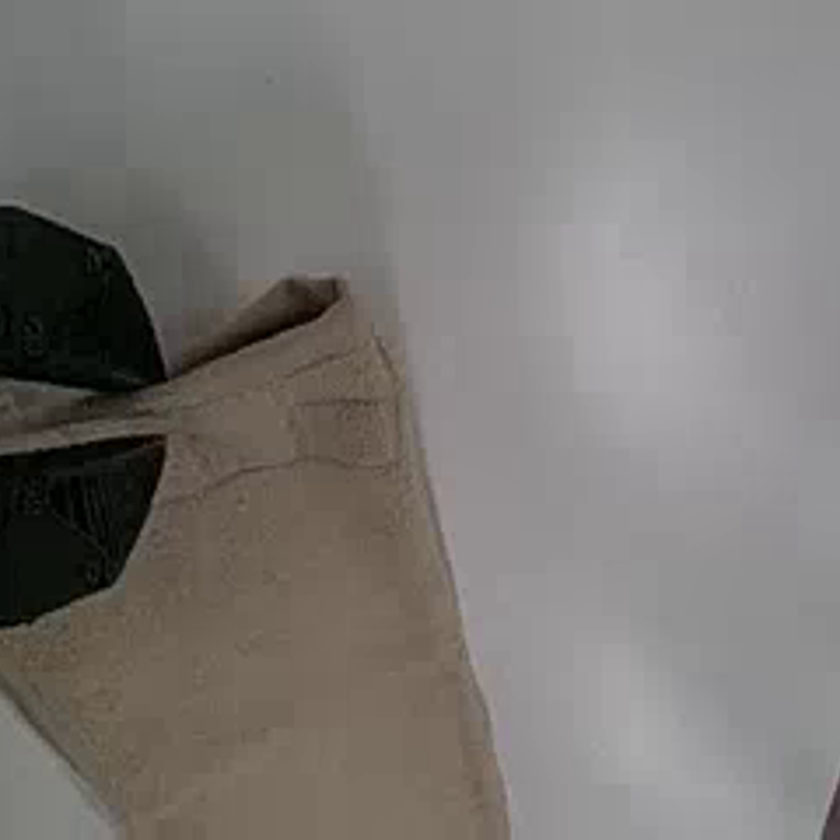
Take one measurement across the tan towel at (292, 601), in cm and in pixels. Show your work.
Real size ≈ 16.7 cm
Endpoints: (25, 710), (440, 541)
Size in pixels = √((440 − 25)² + (710 − 541)²) = 448 px
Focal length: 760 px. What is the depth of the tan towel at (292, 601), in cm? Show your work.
Depth = focal length × real size / size in pixels = 760 × 16.7 / 448 = 28.3 cm
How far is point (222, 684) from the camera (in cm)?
30.3
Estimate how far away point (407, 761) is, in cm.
38.8
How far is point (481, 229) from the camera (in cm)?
26.3
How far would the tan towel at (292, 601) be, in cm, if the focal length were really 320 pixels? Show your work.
Depth = focal length × real size / size in pixels = 320 × 16.7 / 448 = 11.9 cm
